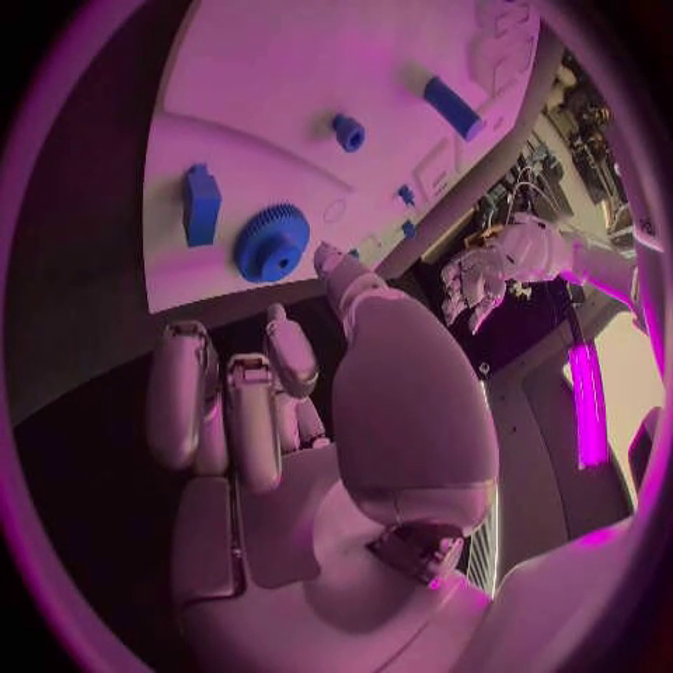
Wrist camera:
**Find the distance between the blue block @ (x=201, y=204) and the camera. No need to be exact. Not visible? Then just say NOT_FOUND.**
6 cm

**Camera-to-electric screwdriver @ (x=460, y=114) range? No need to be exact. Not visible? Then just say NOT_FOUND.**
NOT_FOUND

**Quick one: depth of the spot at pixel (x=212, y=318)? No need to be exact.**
18 cm

